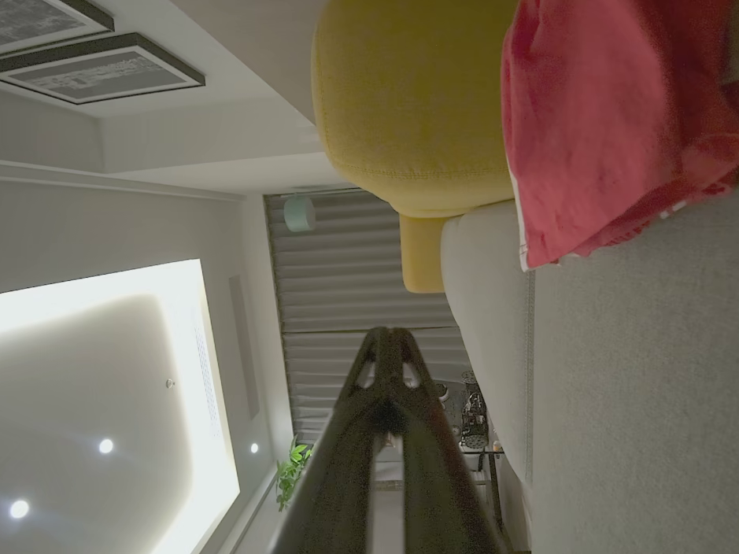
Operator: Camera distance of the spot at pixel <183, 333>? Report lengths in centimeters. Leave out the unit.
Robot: 303.5
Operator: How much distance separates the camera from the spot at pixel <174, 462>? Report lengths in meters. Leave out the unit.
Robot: 2.741
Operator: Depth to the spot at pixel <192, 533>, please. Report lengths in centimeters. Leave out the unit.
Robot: 281.3
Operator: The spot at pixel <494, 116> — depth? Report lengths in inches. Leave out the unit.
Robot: 21.7
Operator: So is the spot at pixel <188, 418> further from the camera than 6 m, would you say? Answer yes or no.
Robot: No.
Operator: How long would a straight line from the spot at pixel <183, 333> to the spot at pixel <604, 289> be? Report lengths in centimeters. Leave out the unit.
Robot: 323.8
